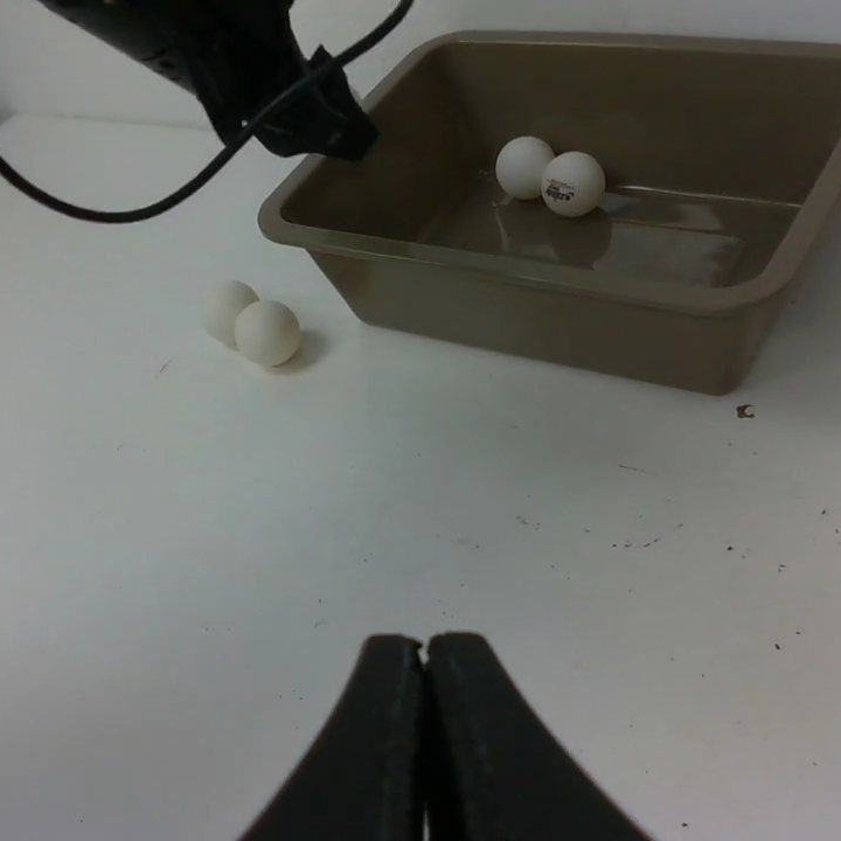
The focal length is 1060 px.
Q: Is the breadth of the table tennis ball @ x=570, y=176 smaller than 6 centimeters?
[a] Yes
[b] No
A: [a]
